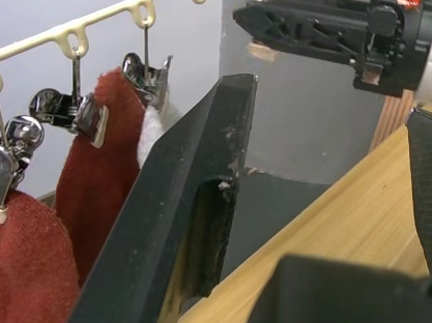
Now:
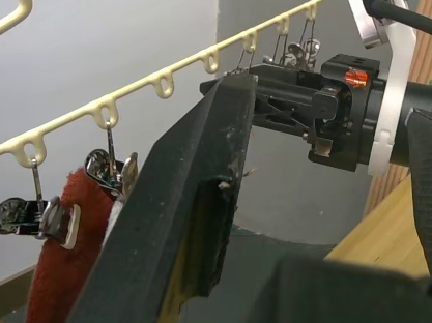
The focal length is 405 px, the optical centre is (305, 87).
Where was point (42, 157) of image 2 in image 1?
[85, 50]
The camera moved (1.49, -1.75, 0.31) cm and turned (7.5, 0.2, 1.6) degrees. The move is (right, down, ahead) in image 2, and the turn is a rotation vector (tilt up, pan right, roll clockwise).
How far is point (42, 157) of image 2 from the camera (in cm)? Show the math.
Same point in image 1: (85, 50)
Lens distortion: too large to triangulate
Depth ≈ 15.2 cm
